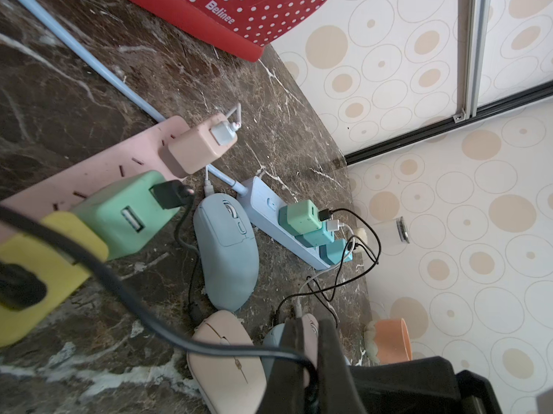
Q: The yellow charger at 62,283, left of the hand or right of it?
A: left
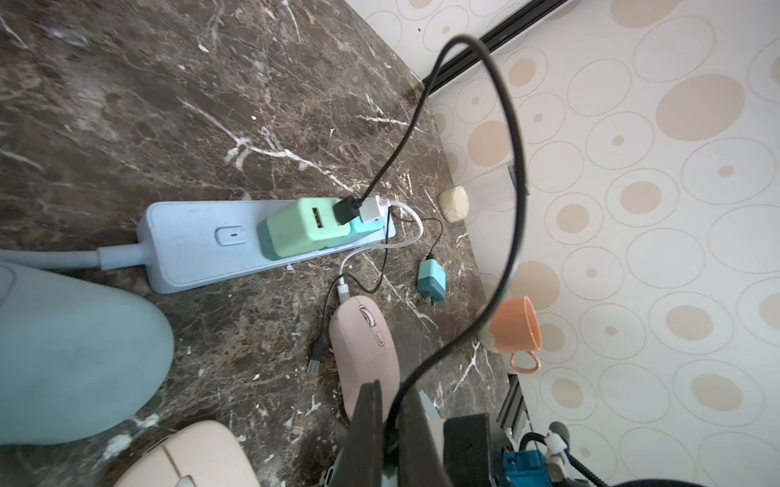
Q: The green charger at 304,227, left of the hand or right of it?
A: left
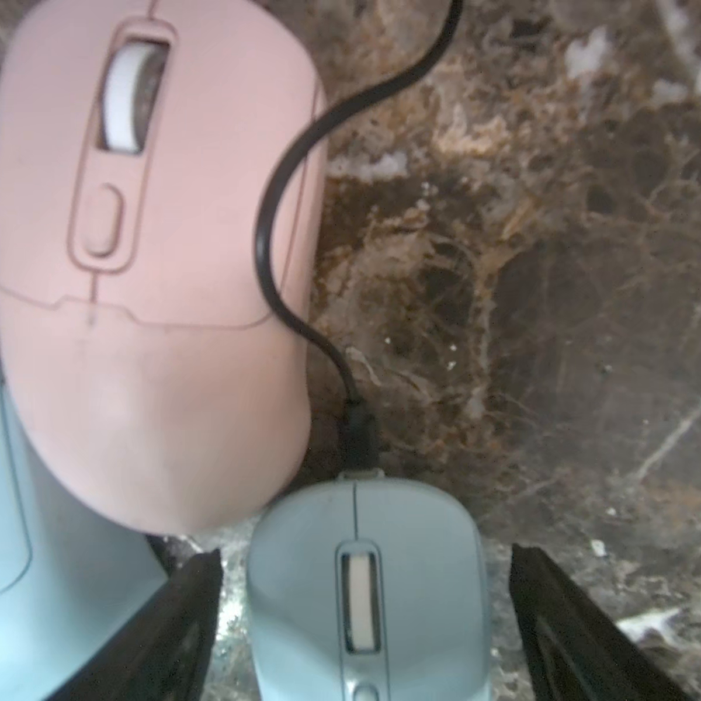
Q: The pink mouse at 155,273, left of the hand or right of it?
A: left
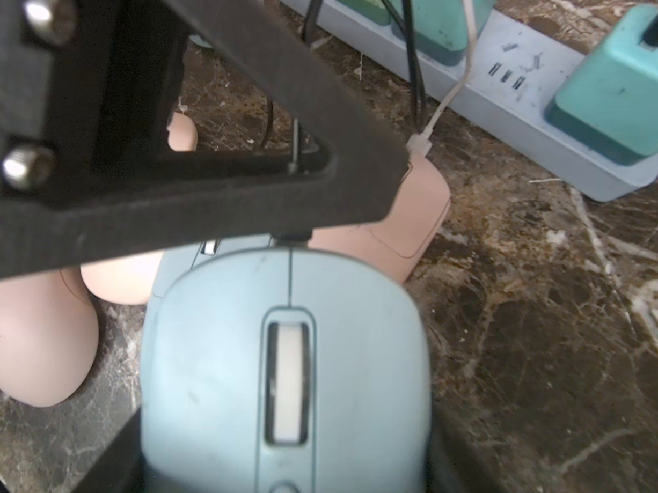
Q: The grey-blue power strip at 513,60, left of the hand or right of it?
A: right
